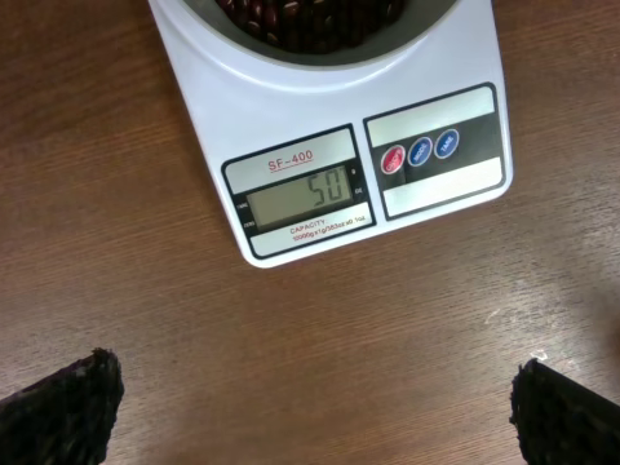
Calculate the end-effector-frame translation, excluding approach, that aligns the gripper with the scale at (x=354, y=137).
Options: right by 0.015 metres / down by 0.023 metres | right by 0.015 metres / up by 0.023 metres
right by 0.015 metres / up by 0.023 metres
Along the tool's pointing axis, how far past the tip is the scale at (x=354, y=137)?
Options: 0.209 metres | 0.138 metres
0.138 metres
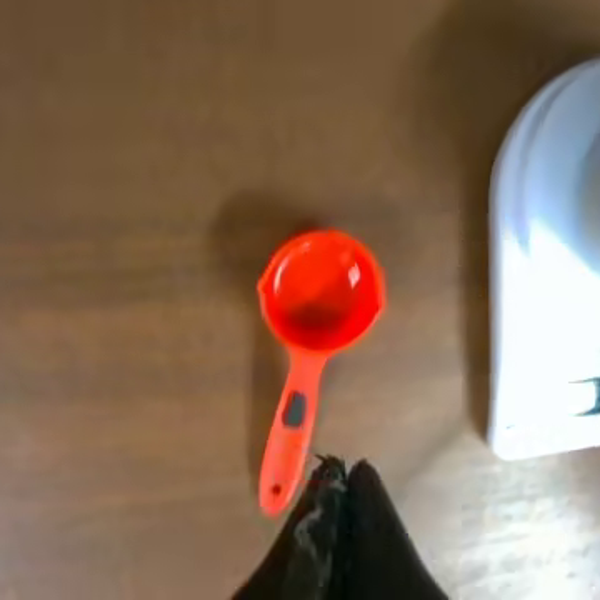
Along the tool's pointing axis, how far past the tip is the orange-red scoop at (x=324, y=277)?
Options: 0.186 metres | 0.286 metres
0.186 metres
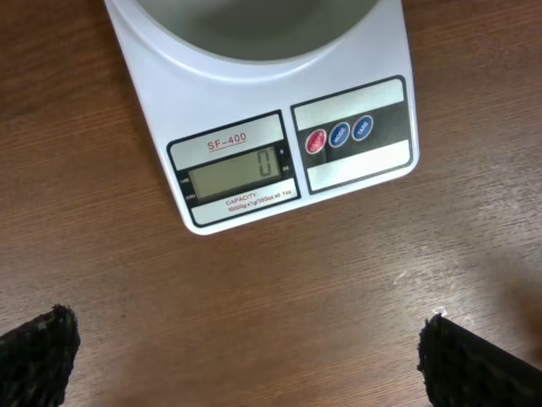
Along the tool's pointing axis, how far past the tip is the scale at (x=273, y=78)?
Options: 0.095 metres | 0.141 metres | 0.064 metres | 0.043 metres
0.141 metres
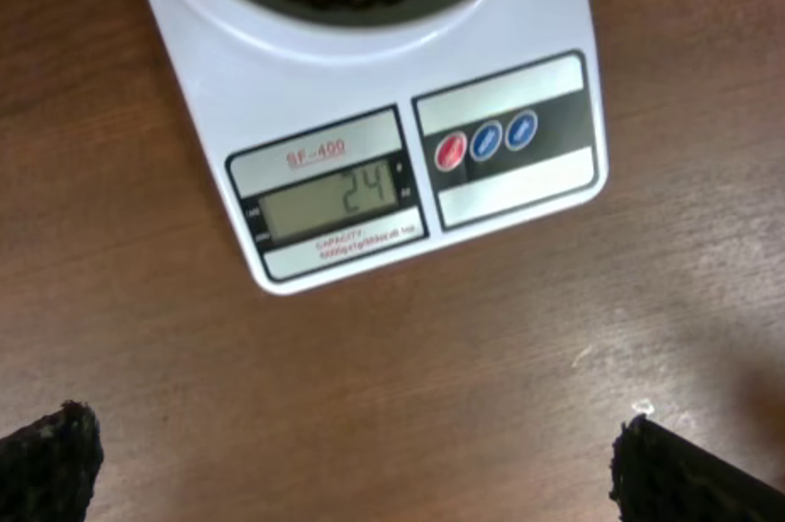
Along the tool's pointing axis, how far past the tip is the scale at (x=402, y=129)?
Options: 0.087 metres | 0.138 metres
0.138 metres
